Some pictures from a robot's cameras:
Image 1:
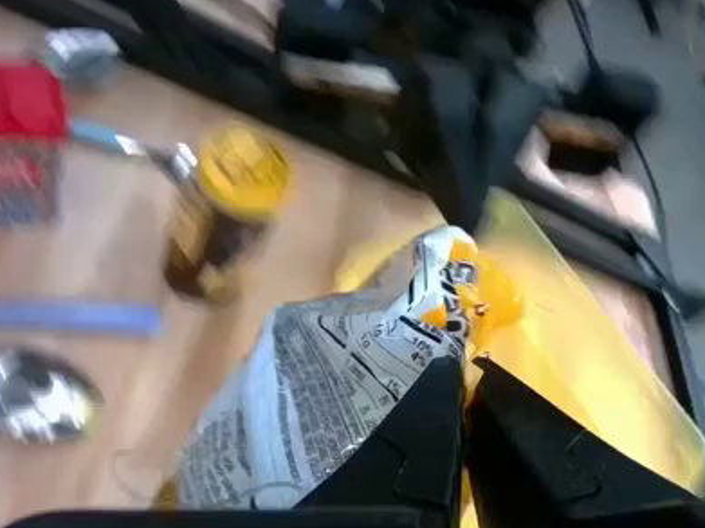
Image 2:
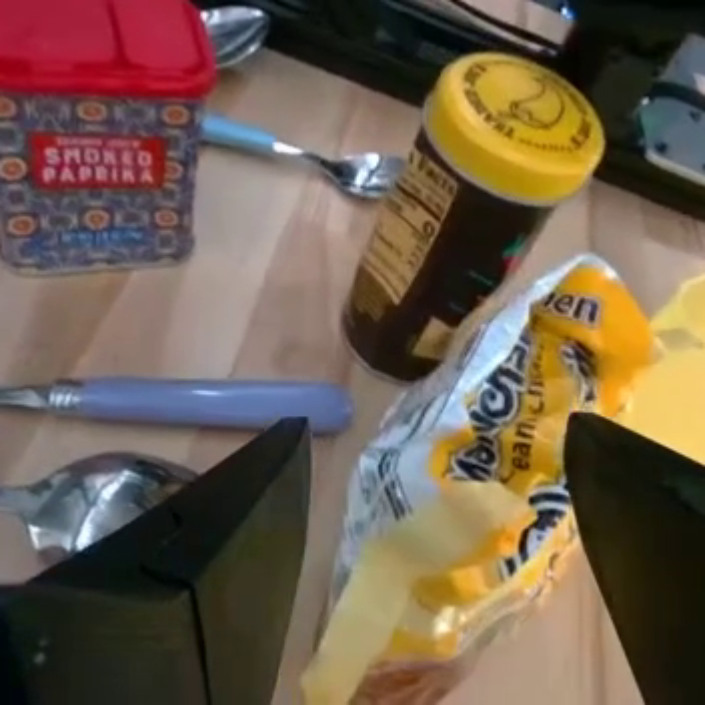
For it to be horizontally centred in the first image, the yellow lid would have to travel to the right.
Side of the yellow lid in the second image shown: right.
